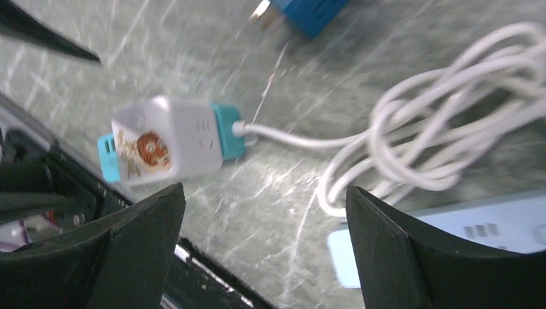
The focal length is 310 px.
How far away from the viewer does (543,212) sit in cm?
17.6

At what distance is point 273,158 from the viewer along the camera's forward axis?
0.28 m

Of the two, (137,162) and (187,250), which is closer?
(137,162)

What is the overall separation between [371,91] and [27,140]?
1.461ft

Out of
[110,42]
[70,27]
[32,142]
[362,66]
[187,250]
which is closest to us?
[362,66]

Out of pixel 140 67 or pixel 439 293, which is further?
pixel 140 67

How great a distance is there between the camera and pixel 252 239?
29.0cm

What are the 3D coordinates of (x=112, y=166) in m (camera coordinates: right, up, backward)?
(-0.165, -0.012, -0.318)

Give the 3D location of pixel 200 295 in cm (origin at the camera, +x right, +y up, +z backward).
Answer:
(-7.5, -14.7, -32.0)

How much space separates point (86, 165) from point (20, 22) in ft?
0.89

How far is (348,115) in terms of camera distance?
0.24 metres

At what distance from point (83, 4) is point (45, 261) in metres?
0.40

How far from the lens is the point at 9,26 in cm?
14.5

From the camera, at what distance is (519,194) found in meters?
0.20

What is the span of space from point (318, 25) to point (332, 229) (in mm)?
164

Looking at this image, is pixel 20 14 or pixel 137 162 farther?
pixel 137 162

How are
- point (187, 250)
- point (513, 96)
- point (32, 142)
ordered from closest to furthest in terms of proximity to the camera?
point (513, 96) → point (187, 250) → point (32, 142)

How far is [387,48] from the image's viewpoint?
0.749 ft

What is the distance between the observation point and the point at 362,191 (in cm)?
13.0

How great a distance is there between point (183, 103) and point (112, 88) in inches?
7.33

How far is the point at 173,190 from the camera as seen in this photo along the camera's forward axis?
0.14 m

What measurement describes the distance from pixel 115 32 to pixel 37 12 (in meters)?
0.15

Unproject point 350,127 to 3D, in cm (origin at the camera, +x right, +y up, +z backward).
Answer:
(6.2, 2.1, -24.4)
